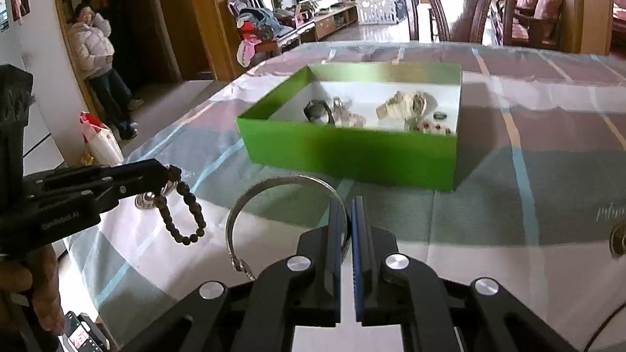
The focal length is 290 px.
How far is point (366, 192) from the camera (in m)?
0.318
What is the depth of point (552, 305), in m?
0.158
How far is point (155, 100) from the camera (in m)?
3.277
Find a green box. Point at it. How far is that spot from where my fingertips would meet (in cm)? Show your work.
Where the fingertips would meet: pixel (350, 212), depth: about 12.9 cm
Green box: pixel (363, 155), depth: about 30.9 cm
Ahead = object depth - fingertip depth = 30.9 - 12.9 = 18.0 cm
Right of the fingertips: about 1.6 cm
Down from the fingertips: about -1.3 cm
Total distance = sqrt(ahead^2 + right^2 + down^2) = sqrt(18.0^2 + 1.6^2 + (-1.3)^2) = 18.1 cm
